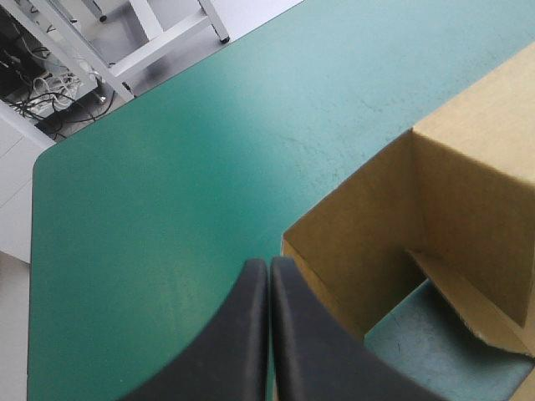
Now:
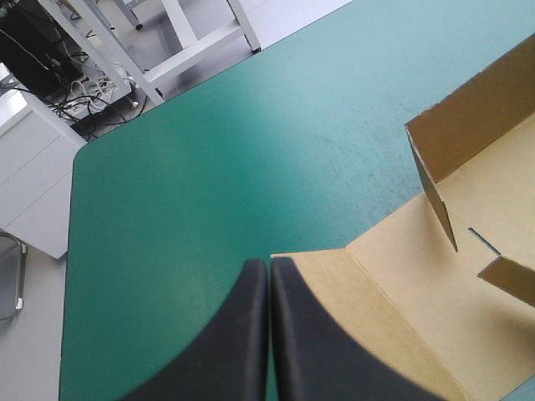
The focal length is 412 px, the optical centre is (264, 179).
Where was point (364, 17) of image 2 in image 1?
[326, 11]
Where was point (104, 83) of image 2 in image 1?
[69, 79]
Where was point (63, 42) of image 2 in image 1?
[23, 37]
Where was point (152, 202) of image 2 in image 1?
[118, 208]
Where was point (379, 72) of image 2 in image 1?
[342, 68]
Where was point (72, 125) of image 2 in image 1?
[36, 124]
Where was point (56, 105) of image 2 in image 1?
[18, 104]
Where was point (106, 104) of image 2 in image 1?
[72, 101]
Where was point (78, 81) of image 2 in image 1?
[41, 78]
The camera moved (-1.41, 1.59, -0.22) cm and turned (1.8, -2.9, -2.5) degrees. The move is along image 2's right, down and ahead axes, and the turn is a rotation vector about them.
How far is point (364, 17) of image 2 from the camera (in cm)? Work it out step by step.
Match in image 1: (326, 11)
Lens distortion: small
Without the rotation = (326, 11) rotated by (-1.8, 2.9, 2.5) degrees = (354, 28)
Shift in y = 28 - 17 = 11 px
Pixels from centre = 28 - 179 = -151 px
Depth = (focal length · move down - pixels from centre · move ahead) / shift = (412 · 1.59 - (-151) · (-0.22)) / 11 = (655.08 - 33.22) / 11 = 621.86 / 11 = 56.5 cm
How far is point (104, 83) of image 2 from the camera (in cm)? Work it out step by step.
Match in image 1: (69, 79)
Lens distortion: small
Without the rotation = (69, 79) rotated by (-1.8, 2.9, 2.5) degrees = (99, 87)
Shift in x = 99 - 104 = -5 px, too small to triangulate
Estimated depth ≈ 144.3 cm
